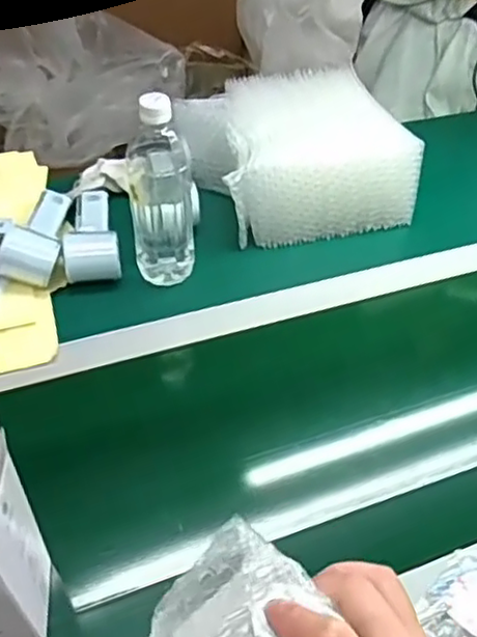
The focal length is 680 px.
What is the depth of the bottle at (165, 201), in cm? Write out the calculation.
Opposite edges: (158, 91), (164, 286)
Real size ≈ 21.3 cm
Size in pixels = √((164 - 158)² + (286 - 91)²) = 195 px
Distance = focal length · real size / size in pixels = 680 · 21.3 / 195 = 74.3 cm
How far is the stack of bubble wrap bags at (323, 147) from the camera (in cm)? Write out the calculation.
Opposite edges: (230, 144), (424, 144)
Real size ≈ 25.3 cm
Size in pixels = 424 - 230 = 194 px
Distance = focal length · real size / size in pixels = 680 · 25.3 / 194 = 88.7 cm
